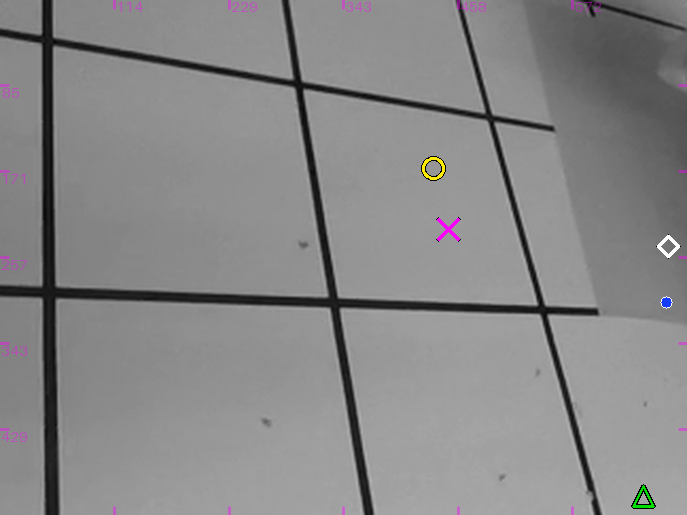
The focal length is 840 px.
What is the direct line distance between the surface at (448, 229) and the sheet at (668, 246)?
5.3 in

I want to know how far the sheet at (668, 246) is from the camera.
Close to 16.3 in.

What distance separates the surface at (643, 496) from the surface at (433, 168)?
Best guess: 6.4 in.

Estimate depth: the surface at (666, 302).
The camera is 15.5 in from the surface at (666, 302).

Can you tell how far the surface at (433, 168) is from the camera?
Approximately 14.4 in.

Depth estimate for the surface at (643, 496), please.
Approximately 13.1 in.

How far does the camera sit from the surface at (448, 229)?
About 13.9 in.

